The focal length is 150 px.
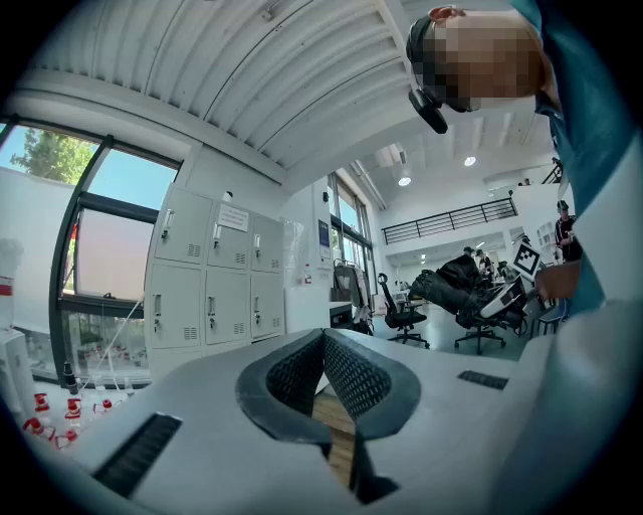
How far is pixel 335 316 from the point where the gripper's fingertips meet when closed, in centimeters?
254.5

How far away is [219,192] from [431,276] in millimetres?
1829

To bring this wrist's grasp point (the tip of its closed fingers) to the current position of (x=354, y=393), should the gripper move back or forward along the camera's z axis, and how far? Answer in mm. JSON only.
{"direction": "back", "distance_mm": 40}

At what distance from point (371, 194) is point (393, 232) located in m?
2.140

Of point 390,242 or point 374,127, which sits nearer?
point 374,127

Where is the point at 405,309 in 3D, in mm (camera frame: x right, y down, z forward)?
(1497, 961, 2474)

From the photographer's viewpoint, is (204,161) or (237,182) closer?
(204,161)

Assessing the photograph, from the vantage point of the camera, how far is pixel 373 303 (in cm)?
479.3

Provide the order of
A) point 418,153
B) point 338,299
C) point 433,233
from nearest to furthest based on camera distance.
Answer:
point 338,299 < point 418,153 < point 433,233

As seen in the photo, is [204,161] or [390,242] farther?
[390,242]

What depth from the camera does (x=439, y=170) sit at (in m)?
5.613

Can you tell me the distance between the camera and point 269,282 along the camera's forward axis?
3.713ft

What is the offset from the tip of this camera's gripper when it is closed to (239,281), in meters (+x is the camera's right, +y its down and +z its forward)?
(-0.564, 0.112, 0.822)

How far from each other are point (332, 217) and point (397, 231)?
14.792 feet

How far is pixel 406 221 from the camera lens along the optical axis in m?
6.644

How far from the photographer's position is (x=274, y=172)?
1932 millimetres

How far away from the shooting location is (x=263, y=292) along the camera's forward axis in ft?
3.508

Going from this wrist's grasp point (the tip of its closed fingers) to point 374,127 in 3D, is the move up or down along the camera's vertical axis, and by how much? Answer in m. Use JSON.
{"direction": "up", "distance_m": 1.401}

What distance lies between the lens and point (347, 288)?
2.767m

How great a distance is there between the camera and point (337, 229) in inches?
159.39

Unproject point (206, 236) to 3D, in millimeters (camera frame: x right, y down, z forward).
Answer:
(-717, -121, 798)

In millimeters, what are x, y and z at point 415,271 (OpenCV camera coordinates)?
(4647, 737, 6910)

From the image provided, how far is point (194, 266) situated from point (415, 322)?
102.10 inches

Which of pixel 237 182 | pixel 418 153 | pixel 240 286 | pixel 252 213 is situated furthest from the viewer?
pixel 418 153

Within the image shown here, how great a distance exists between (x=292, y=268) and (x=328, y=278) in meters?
1.268

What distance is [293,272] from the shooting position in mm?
1457

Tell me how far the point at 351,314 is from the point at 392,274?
18.396 ft
